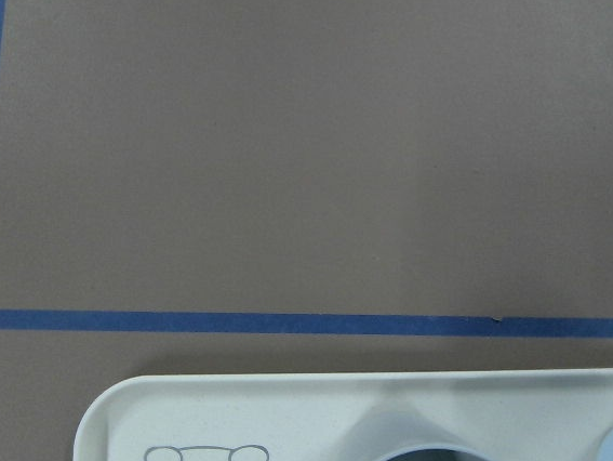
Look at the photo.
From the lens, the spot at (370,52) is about 27.1 cm away.
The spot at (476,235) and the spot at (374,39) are 11.8 cm apart.
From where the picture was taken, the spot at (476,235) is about 25.9 cm away.
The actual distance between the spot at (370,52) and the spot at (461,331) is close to 15.4 cm.
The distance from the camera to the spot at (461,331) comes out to 25.3 cm.
